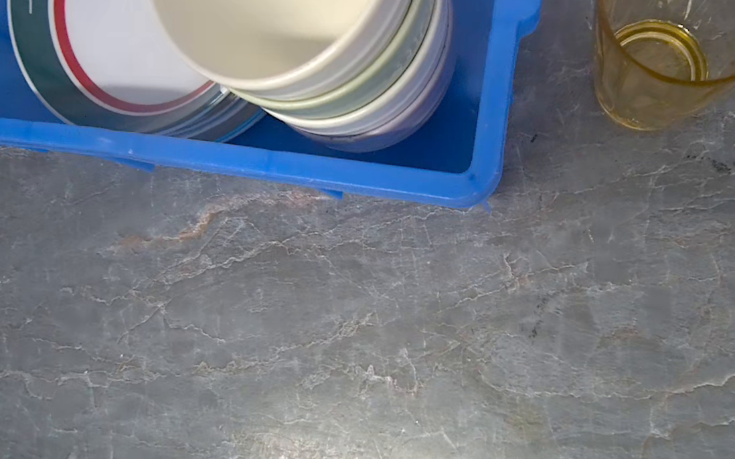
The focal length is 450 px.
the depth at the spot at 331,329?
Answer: 31.0 centimeters
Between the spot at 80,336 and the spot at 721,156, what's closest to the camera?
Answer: The spot at 721,156
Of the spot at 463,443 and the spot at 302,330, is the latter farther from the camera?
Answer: Yes
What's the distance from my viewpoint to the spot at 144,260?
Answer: 37.0 centimeters
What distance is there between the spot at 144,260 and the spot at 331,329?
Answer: 15.9 centimeters
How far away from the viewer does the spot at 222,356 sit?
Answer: 33.7 centimeters
